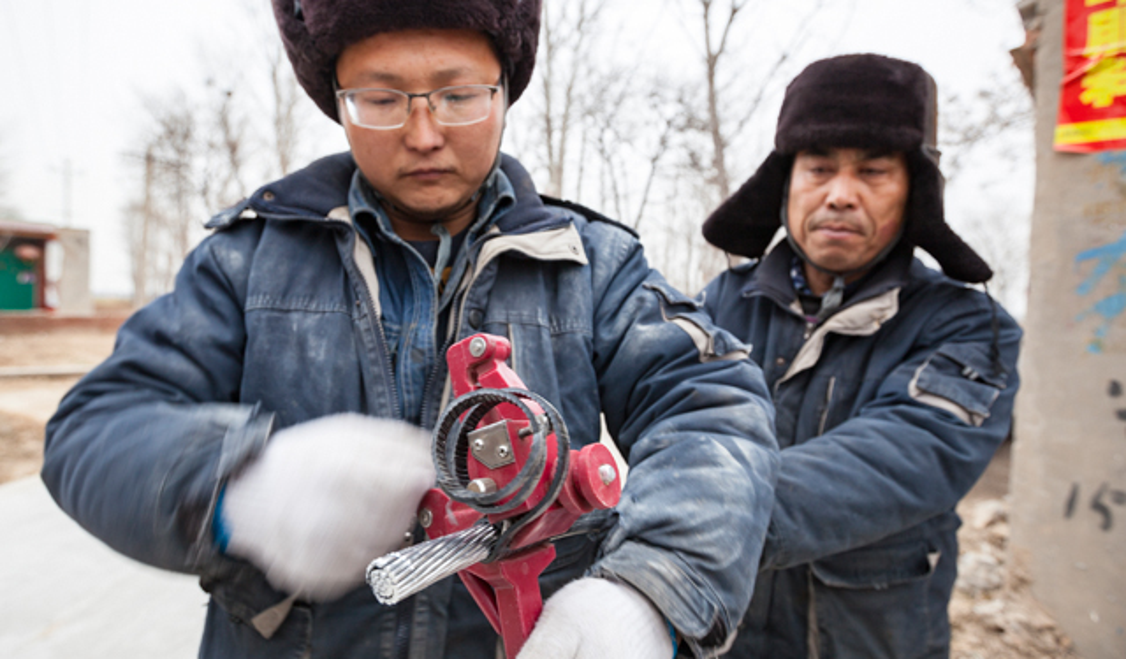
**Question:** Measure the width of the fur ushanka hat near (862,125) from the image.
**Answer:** 31.8 centimetres.

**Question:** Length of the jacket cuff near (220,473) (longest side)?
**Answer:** 11.9 centimetres.

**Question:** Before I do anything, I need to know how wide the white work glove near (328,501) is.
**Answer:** 11.3 centimetres.

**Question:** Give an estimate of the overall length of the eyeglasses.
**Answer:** 13.6 centimetres.

